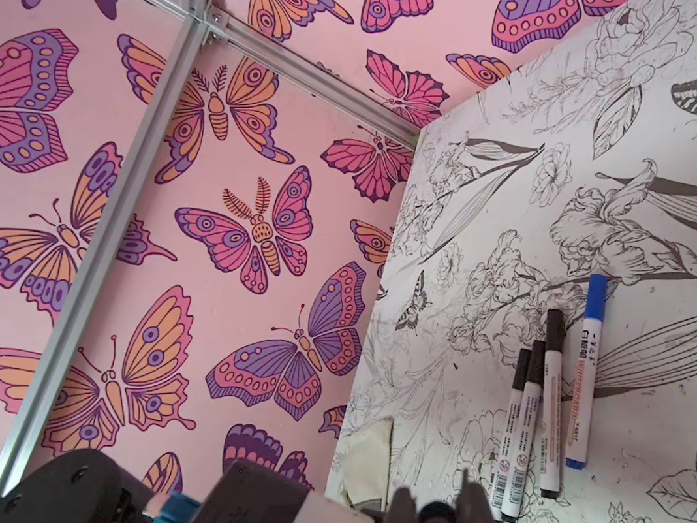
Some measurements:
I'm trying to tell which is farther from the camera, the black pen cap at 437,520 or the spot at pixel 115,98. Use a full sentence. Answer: Of the black pen cap at 437,520 and the spot at pixel 115,98, the more remote from the camera is the spot at pixel 115,98.
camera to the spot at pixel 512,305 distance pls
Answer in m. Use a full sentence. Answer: The spot at pixel 512,305 sits 0.416 metres from the camera.
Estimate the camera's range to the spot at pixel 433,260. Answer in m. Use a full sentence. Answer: The distance between the lens and the spot at pixel 433,260 is 0.596 metres.
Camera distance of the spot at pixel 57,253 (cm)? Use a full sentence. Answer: The spot at pixel 57,253 sits 67.7 centimetres from the camera.
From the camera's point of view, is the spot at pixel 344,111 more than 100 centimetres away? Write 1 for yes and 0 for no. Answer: 0
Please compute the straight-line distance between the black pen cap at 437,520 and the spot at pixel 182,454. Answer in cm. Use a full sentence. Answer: A string stretched from the black pen cap at 437,520 to the spot at pixel 182,454 would measure 71.1 centimetres.
